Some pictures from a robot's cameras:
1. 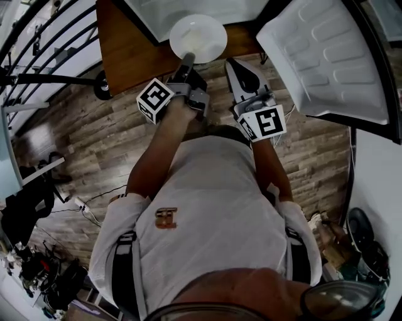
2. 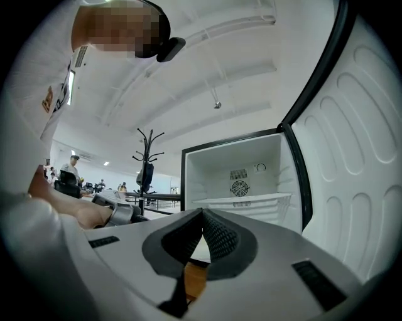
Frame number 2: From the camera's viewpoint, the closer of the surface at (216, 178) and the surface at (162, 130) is the surface at (216, 178).
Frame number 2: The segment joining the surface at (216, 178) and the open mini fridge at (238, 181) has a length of 0.13 m.
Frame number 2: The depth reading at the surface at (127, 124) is 3.23 m.
